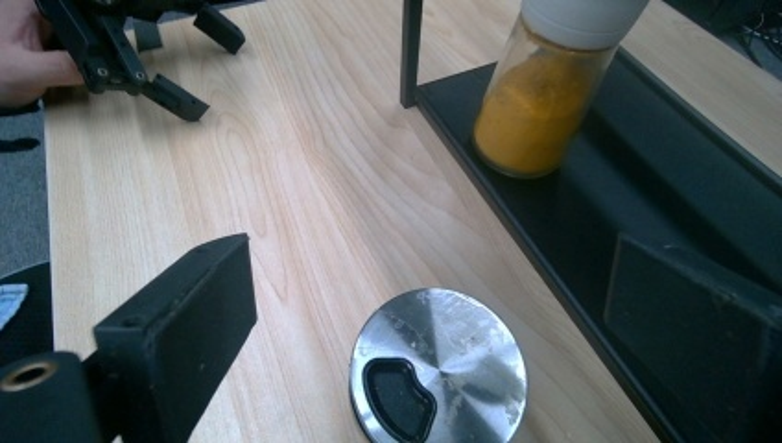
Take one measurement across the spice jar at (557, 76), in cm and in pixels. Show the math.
Physical span ≈ 6.1 cm
Endpoints: (506, 49), (592, 95)
Apparent span = √((592 - 506)² + (95 - 49)²) = 98 px
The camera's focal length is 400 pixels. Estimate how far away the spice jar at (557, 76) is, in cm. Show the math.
Depth = focal length × physical span / apparent span = 400 × 6.1 / 98 = 24.9 cm
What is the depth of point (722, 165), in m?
0.31
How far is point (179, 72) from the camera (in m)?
0.35
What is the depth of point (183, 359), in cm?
6.2
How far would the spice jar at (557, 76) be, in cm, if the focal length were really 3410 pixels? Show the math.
Depth = focal length × physical span / apparent span = 3410 × 6.1 / 98 = 212.3 cm
